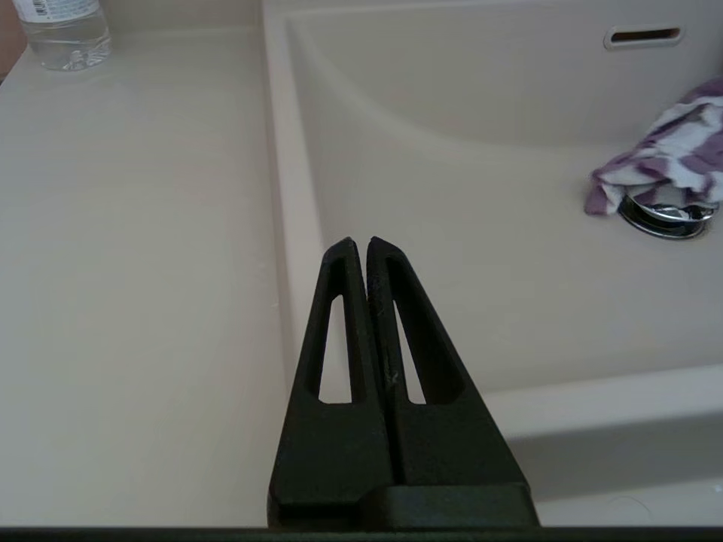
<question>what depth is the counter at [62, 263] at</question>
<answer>approximately 271mm</answer>
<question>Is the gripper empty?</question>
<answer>Yes, it's empty.</answer>
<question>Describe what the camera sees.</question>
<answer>A black two-fingered gripper points toward the edge of a pale sink basin, with a light-colored counter on the left. A purple and white cloth lies by the metal drain on the right side of the basin. The bottom of a clear container with a label shows in the upper left corner.</answer>
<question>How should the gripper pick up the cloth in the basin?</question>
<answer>Pinch a raised fold and lift gently.</answer>
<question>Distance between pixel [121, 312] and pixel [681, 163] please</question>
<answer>approximately 417mm</answer>
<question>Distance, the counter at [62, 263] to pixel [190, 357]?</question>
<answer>approximately 108mm</answer>
